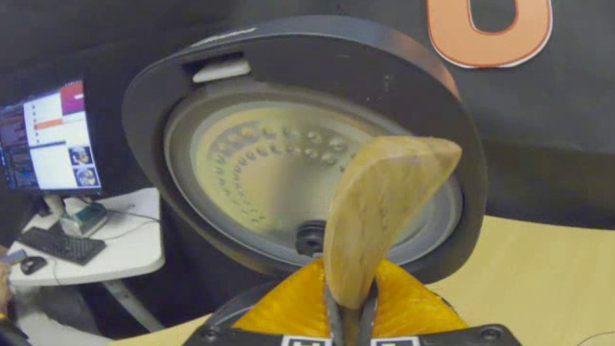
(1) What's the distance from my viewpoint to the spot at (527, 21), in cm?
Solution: 42.0 centimetres
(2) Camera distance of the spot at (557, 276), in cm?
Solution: 34.1 centimetres
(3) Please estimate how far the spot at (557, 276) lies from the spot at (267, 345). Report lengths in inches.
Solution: 19.1 inches
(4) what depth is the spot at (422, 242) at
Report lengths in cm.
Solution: 17.2 centimetres
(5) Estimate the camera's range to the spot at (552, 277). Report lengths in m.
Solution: 0.345 metres
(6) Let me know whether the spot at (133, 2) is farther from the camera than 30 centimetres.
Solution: Yes
